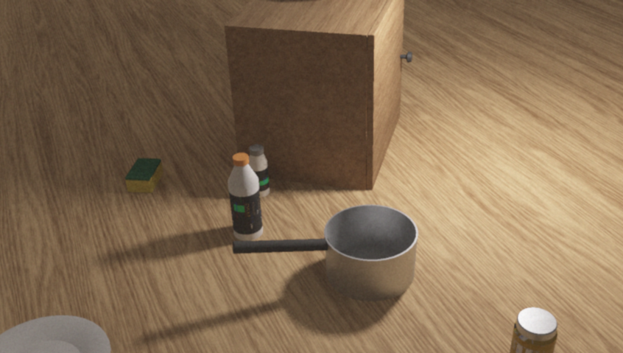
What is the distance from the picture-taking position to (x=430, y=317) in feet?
4.009

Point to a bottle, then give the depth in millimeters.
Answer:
(244, 200), 1372 millimeters

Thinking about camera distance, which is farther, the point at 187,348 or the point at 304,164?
the point at 304,164

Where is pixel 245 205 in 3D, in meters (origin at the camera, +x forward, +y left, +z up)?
(1.379, 0.129, -0.056)

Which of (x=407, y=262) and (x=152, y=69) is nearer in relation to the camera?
(x=407, y=262)

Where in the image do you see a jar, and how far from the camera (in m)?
(534, 332), 1.035 m

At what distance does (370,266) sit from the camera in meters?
1.215

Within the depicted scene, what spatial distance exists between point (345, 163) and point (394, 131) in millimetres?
294

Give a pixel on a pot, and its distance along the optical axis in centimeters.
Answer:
(358, 242), 139.0 centimeters

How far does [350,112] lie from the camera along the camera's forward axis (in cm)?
147.0

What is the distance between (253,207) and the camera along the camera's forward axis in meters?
1.389

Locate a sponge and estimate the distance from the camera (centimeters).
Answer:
(144, 175), 157.6 centimeters

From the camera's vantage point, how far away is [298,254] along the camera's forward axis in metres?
1.381

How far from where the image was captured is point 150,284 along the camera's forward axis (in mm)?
1323

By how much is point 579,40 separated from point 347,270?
141.9 cm

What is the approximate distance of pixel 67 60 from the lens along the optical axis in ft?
7.440

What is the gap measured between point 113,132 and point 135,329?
75.4 centimetres

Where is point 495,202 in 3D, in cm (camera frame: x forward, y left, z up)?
(150.8, -39.3, -5.5)

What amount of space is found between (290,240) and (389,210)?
0.705 ft

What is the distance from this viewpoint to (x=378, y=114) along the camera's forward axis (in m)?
1.518
